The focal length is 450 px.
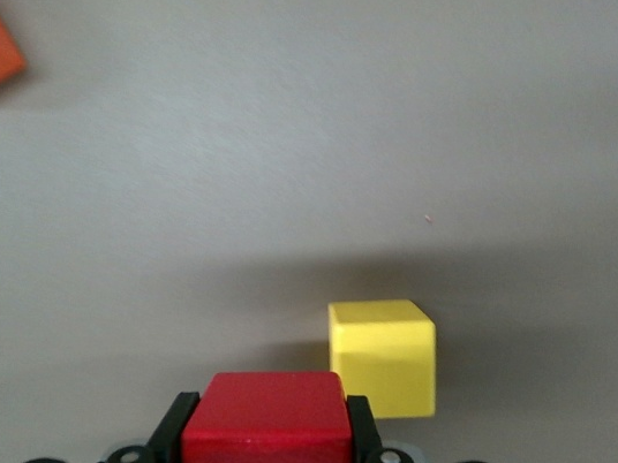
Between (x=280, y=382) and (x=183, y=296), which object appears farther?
(x=183, y=296)

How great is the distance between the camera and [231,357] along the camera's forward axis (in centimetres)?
26.4

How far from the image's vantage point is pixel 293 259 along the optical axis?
260 mm

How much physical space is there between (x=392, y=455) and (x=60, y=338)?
22.6 cm

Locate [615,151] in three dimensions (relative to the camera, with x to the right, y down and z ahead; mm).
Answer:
(175, -46, 259)

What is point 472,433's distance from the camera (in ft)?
0.889

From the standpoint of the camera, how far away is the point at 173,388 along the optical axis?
265 millimetres

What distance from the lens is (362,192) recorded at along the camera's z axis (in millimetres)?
258

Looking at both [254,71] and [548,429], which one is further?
[548,429]

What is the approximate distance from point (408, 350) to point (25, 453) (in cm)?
24.4

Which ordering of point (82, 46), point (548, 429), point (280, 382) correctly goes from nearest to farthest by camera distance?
point (280, 382), point (82, 46), point (548, 429)

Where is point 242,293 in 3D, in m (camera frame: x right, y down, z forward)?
(-0.039, 0.036, 0.261)

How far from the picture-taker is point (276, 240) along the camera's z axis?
25.9 cm

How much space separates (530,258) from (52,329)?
287 mm

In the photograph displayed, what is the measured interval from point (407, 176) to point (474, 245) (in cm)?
5.7

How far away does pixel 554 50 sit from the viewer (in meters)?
0.253

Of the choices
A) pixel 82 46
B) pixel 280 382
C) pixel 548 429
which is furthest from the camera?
pixel 548 429

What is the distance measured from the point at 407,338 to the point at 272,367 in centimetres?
9.2

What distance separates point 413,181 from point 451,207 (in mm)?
27

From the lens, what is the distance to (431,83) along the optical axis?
0.831ft

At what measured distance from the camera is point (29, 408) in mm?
264

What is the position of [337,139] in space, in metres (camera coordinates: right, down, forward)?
(0.016, -0.051, 0.255)
